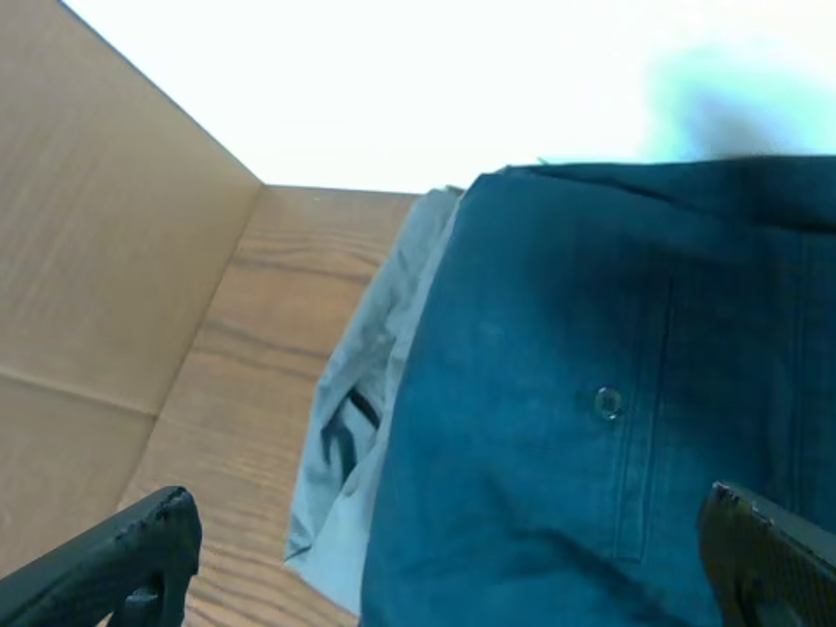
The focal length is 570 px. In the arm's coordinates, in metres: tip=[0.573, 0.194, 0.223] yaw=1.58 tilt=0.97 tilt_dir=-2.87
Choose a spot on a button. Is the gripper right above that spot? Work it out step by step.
Button: pixel (610, 399)
Spot straight below the gripper: (586, 565)
Gap right in the picture: about 0.019 m
Gap up in the picture: about 0.071 m
Picture right, in the arm's axes = (cos(yaw), sin(yaw)) = (cos(1.58), sin(1.58)) = (-0.009, 1.000)
Picture up, in the arm's axes = (-sin(yaw), cos(yaw)) = (-1.000, -0.009)
Move = gap right * picture right + gap up * picture up = 0.019 * (-0.009, 1.000) + 0.071 * (-1.000, -0.009) = (-0.071, 0.018) m
Target = tip + move = (0.573, 0.194) + (-0.071, 0.018) = (0.502, 0.212) m
Distance to move = sqrt((-0.071)^2 + 0.018^2) = 0.073 m
Lined up (within 0.02 m)? 0.073 >= 0.02, so no
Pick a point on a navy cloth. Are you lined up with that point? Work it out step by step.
Navy cloth: pixel (702, 323)
Spot straight below the gripper: (586, 565)
Gap right in the picture: about 0.064 m
Gap up in the picture: about 0.100 m
Picture right, in the arm's axes = (cos(yaw), sin(yaw)) = (cos(1.58), sin(1.58)) = (-0.009, 1.000)
Picture up, in the arm's axes = (-sin(yaw), cos(yaw)) = (-1.000, -0.009)
Move = gap right * picture right + gap up * picture up = 0.064 * (-0.009, 1.000) + 0.100 * (-1.000, -0.009) = (-0.101, 0.063) m
Target = tip + move = (0.573, 0.194) + (-0.101, 0.063) = (0.472, 0.257) m
Distance to move = sqrt((-0.101)^2 + 0.063^2) = 0.119 m
Lined up (within 0.02 m)? 0.119 >= 0.02, so no
